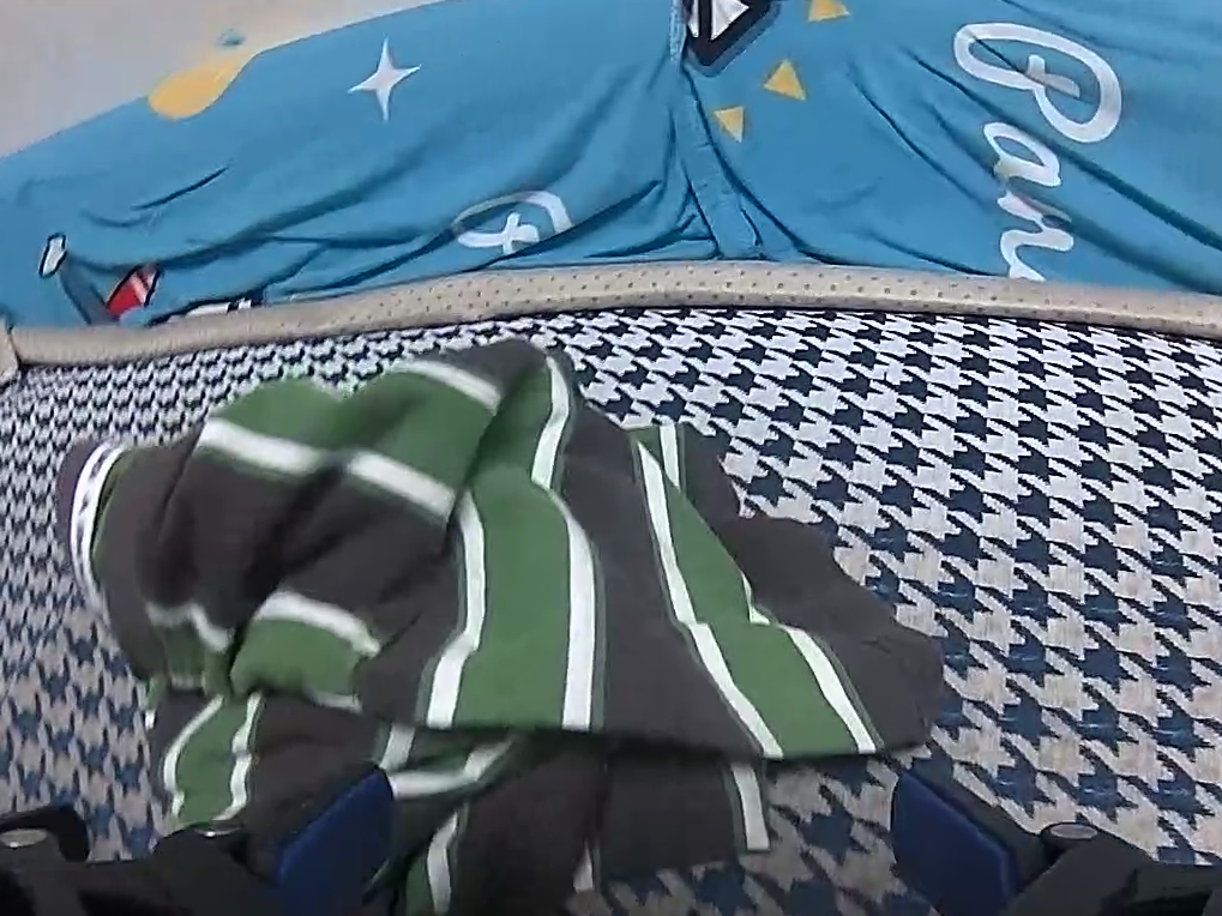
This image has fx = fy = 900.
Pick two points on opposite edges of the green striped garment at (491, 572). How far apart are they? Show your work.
Physical size ≈ 14.0 cm
Endpoints: (414, 359), (604, 879)
Size in the image = √((604 - 414)² + (879 - 359)²) = 554 px
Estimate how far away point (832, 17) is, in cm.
36.5
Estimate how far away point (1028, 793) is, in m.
0.22
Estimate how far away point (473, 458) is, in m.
0.22
